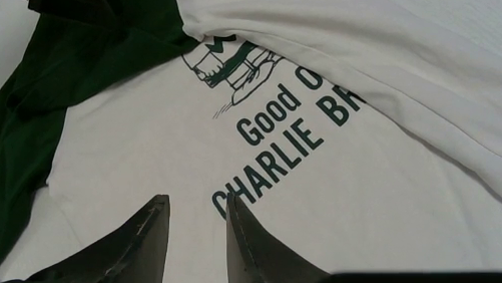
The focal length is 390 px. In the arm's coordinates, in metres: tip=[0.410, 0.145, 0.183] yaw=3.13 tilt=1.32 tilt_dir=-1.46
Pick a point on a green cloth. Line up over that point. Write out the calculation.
Green cloth: at (71, 60)
Where the gripper would land: (301, 265)
Offset right in the picture ≈ -0.261 m
Offset up in the picture ≈ 0.257 m
Picture right, in the arm's axes = (cos(yaw), sin(yaw)) = (cos(3.13), sin(3.13)) = (-1.000, 0.012)
Picture up, in the arm's axes = (-sin(yaw), cos(yaw)) = (-0.012, -1.000)
Move = offset right · picture right + offset up · picture up = -0.261 · (-1.000, 0.012) + 0.257 · (-0.012, -1.000) = (0.258, -0.260) m
New position = tip + move = (0.410, 0.145) + (0.258, -0.260) = (0.668, -0.115) m
Length of the move = √(0.258² + (-0.260)²) = 0.366 m
Lined up before moving (within 0.02 m)? 0.366 ≥ 0.02, so no
